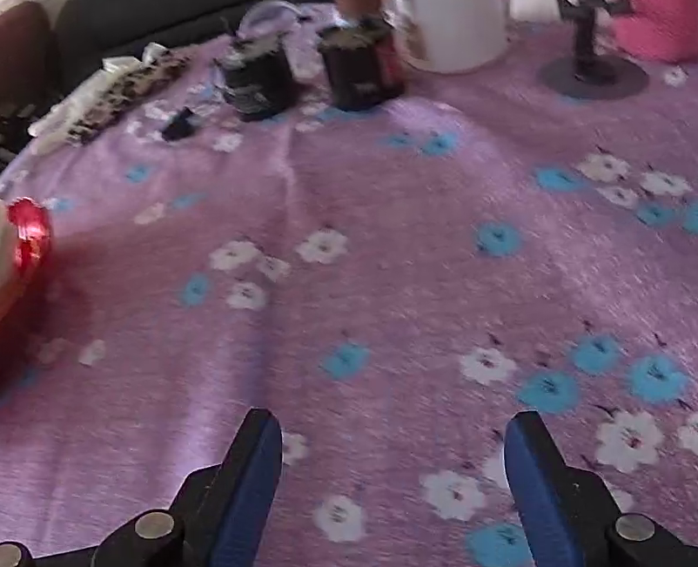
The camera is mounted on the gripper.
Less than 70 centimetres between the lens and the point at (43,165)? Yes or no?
yes
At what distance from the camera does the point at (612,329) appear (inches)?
around 7.8 inches
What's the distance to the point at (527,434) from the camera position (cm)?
around 10.4 centimetres
